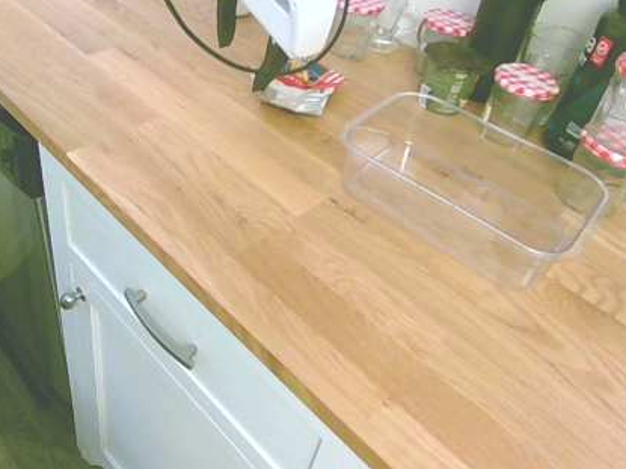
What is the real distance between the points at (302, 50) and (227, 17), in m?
0.15
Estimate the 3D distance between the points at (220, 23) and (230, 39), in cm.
3.0
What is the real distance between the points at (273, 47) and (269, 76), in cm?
5.0
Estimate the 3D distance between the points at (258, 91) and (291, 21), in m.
0.13
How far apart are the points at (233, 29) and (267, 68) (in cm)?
9.9
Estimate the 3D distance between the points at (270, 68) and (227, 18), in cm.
9.6
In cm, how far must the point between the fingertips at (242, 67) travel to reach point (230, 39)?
4.1
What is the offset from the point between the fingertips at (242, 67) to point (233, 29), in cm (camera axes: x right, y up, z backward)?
-1.1, 4.7, -0.1
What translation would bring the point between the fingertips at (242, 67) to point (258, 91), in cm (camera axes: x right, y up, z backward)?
1.9, -3.3, 3.0
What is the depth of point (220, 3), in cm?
70.2
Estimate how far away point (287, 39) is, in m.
0.59
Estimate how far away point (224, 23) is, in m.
0.71
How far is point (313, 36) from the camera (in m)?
0.58
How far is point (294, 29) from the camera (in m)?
0.57
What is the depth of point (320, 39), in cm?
59.2
